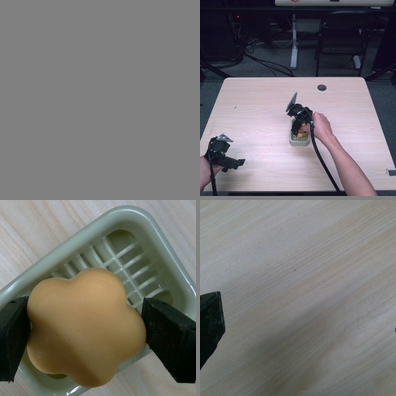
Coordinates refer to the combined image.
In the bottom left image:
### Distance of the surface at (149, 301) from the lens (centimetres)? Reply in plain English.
Seen from the camera, the surface at (149, 301) lies at a depth of 9.2 cm.

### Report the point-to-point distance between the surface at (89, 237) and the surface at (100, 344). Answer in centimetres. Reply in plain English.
distance from the surface at (89, 237) to the surface at (100, 344) is roughly 6.3 cm

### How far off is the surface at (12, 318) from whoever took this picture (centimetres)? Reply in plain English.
From the lens, the surface at (12, 318) is about 6.8 cm away.

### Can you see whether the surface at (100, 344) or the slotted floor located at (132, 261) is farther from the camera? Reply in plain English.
Measured from the camera, the farther of the surface at (100, 344) and the slotted floor located at (132, 261) is the slotted floor located at (132, 261).

